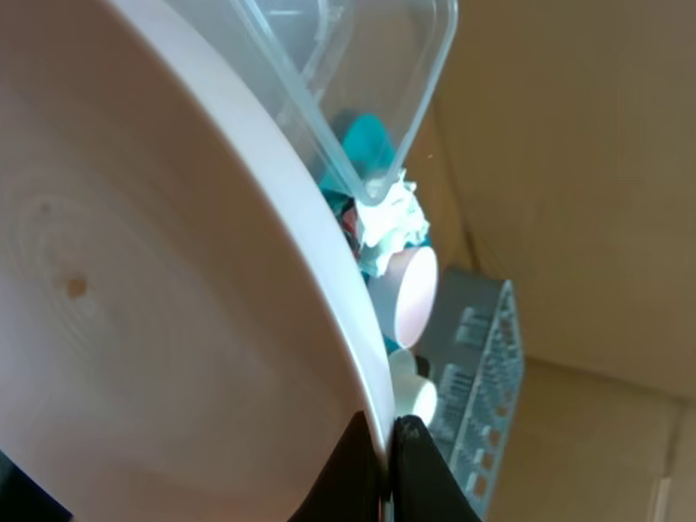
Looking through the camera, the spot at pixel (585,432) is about 1061mm away.
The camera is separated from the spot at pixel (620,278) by 758mm.
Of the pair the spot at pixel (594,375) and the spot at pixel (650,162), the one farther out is the spot at pixel (594,375).
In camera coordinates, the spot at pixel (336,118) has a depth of 421mm.
